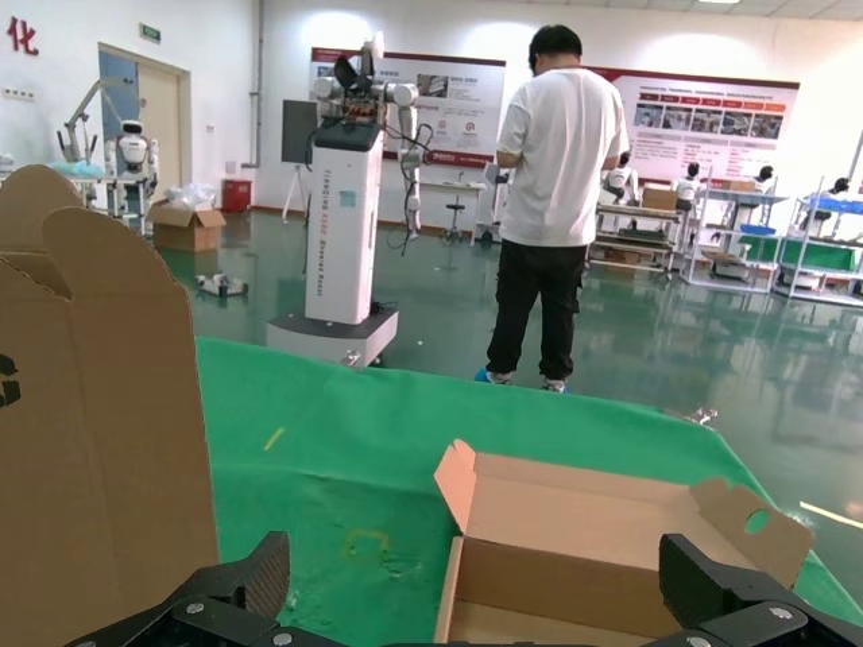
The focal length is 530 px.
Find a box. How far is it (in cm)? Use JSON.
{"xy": [607, 541], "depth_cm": 47.6}
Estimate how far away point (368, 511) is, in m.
0.48
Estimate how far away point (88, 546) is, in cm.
22.6
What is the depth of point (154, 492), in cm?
22.0
